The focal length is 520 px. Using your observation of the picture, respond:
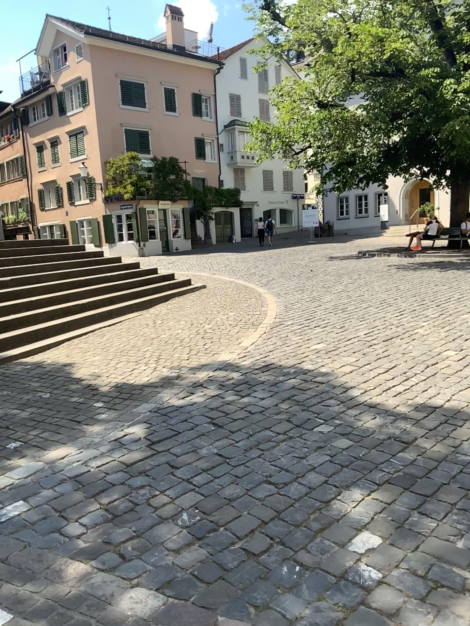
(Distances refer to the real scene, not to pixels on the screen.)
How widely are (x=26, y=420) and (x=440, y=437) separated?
3.12 metres

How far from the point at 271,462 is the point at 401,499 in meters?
0.81

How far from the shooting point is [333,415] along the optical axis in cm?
389

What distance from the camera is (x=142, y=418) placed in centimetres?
410

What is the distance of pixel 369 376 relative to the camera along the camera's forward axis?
4688 millimetres

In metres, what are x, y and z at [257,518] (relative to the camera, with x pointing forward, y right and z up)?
(2.64, 0.11, -1.05)

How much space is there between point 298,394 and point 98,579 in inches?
97.6

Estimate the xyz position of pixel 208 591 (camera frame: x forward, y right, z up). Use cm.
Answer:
(214, -11, -115)

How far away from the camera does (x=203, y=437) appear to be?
3.64 m

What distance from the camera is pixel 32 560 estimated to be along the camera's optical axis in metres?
2.39

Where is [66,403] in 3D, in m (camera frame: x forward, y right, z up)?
(4.55, -1.48, -0.80)

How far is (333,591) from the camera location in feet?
6.91

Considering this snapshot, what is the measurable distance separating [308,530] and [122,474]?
4.06 ft

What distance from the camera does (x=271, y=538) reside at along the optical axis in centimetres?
247

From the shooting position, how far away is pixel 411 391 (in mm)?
4258

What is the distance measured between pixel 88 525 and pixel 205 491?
2.12 ft

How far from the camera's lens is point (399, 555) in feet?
7.56
